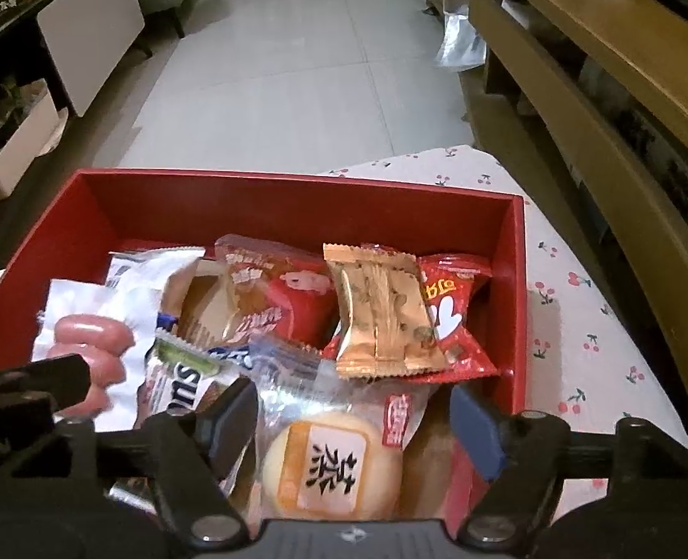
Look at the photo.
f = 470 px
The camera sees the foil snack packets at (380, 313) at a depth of 21.0 cm.
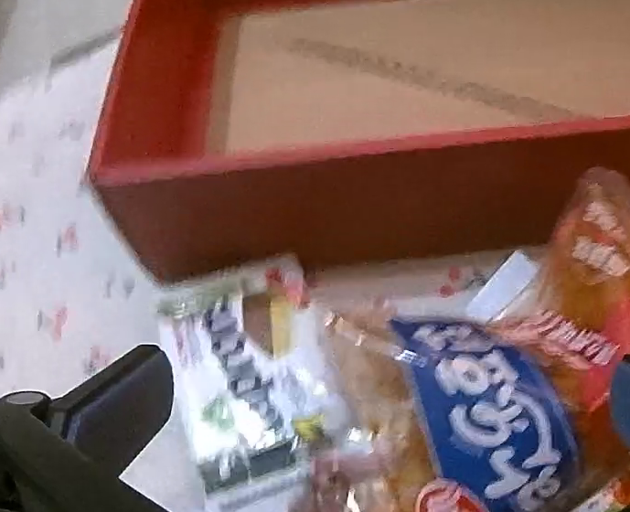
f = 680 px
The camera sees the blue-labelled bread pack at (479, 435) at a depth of 16.5 cm.
